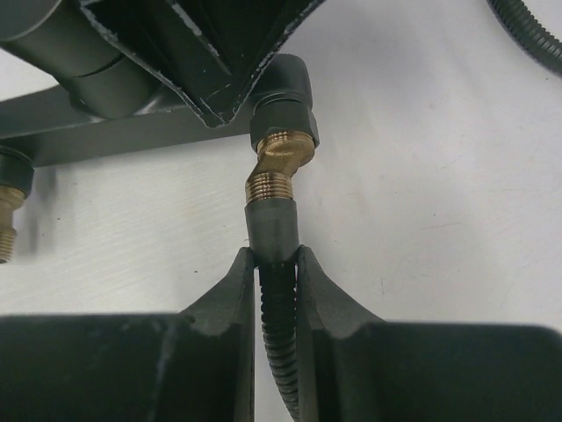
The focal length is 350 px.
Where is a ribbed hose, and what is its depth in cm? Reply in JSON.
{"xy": [279, 316], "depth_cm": 13.4}
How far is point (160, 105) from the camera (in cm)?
16.3
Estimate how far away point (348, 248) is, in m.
0.204
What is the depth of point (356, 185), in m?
0.212
